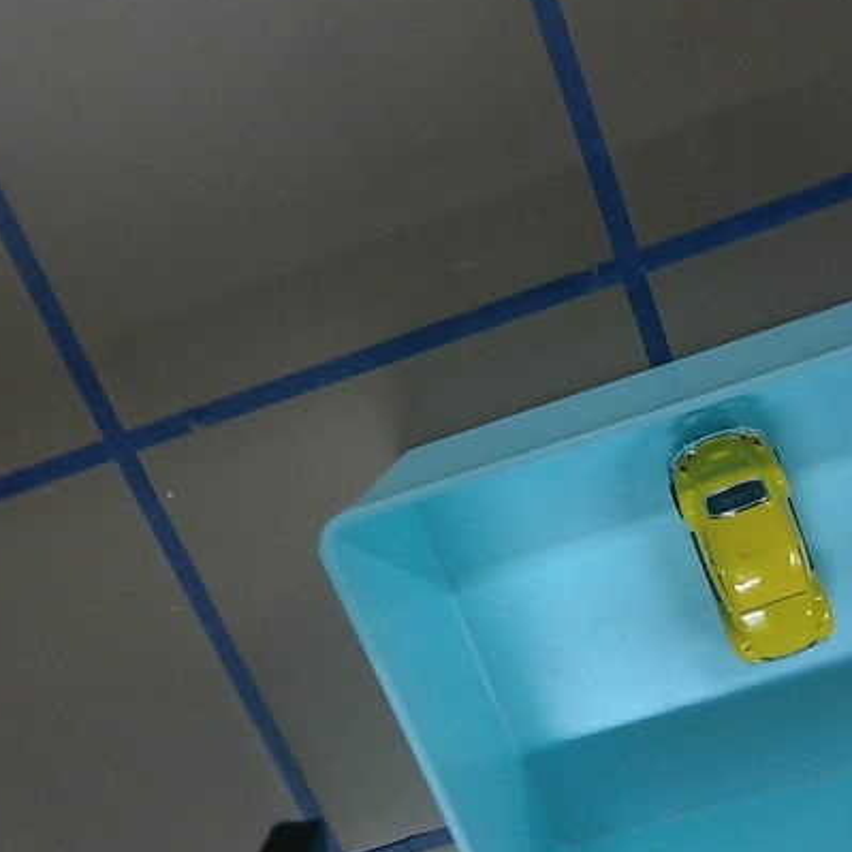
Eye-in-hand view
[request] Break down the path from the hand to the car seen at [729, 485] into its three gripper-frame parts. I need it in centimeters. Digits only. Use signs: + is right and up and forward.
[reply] [6.0, 3.3, 25.1]
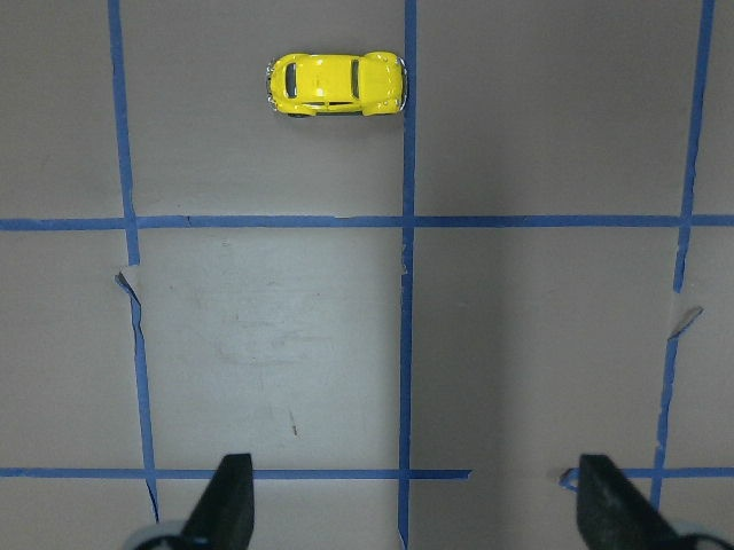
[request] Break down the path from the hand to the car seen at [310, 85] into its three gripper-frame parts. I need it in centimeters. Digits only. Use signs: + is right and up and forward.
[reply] [-6.0, 18.0, 27.7]
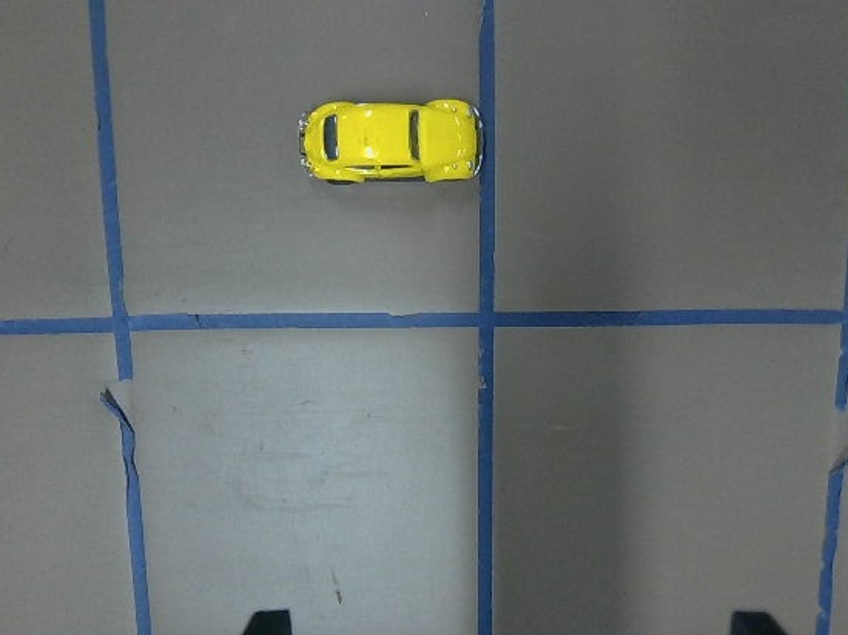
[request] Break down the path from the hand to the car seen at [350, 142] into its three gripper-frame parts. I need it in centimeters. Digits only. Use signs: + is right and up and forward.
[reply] [-7.2, 16.7, 28.8]
